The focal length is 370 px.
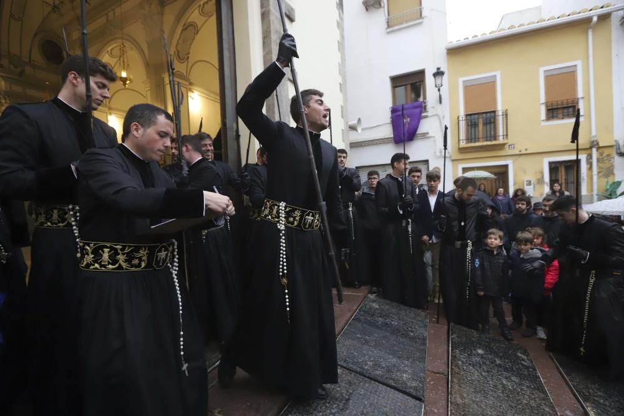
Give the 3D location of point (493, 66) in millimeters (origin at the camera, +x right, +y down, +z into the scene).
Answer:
(6782, -5300, 13711)

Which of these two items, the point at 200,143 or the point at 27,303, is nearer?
the point at 27,303

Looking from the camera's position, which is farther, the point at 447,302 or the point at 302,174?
the point at 447,302

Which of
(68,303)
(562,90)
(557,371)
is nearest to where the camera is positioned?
(68,303)

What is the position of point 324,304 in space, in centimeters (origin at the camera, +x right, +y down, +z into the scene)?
(8, 66, 252)

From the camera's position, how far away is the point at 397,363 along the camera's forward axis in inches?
129

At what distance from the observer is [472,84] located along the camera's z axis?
1399 centimetres

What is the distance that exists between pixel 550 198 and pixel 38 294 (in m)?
7.46

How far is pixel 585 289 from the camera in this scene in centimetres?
407

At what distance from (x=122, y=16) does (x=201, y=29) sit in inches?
65.1

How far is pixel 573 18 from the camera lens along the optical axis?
1245 centimetres

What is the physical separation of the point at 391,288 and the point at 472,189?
1.71 m

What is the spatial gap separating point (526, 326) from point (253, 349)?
427cm

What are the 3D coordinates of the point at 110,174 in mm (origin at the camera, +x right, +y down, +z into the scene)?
(-867, -145, 1578)

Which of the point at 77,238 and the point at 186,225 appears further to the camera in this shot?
the point at 77,238

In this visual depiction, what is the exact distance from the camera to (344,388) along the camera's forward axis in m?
2.68

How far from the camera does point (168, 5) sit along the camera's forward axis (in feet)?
23.9

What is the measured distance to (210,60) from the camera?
25.3ft

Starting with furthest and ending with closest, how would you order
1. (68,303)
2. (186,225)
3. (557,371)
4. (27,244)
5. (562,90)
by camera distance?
(562,90)
(557,371)
(27,244)
(68,303)
(186,225)

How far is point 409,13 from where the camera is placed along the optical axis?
14.5 metres

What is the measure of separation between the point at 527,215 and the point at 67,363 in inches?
278

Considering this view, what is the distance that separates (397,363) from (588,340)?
235 centimetres

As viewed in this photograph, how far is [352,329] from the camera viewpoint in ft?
12.2
